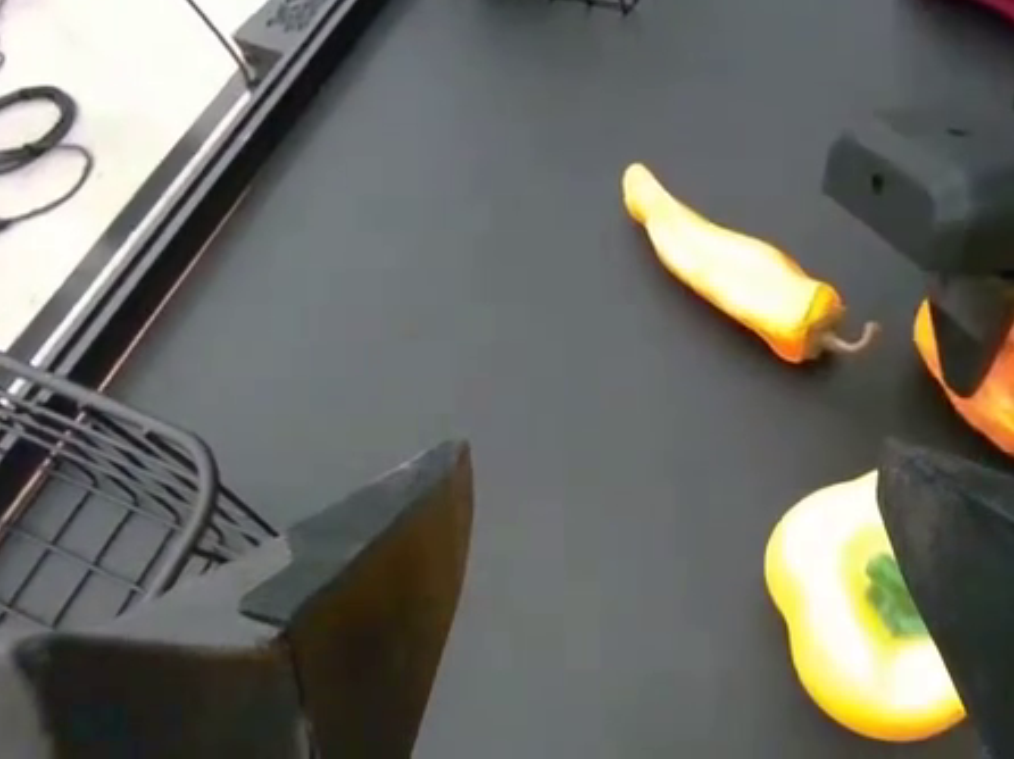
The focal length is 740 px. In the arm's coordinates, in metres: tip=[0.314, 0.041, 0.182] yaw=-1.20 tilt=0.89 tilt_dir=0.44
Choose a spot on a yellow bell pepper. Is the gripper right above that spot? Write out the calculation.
Yellow bell pepper: at (865, 655)
Where the gripper would land: (682, 669)
Offset right in the picture ≈ 0.051 m
Offset up in the picture ≈ -0.007 m
Picture right, in the arm's axes = (cos(yaw), sin(yaw)) = (cos(-1.20), sin(-1.20)) = (0.362, -0.932)
Picture up, in the arm's axes = (-sin(yaw), cos(yaw)) = (0.932, 0.362)
Move = offset right * picture right + offset up * picture up = 0.051 * (0.362, -0.932) + (-0.007) * (0.932, 0.362) = (0.012, -0.050) m
Target = tip + move = (0.314, 0.041) + (0.012, -0.050) = (0.326, -0.009) m
Distance to move = sqrt(0.012^2 + (-0.050)^2) = 0.051 m
Lined up (within 0.02 m)? 0.051 >= 0.02, so no
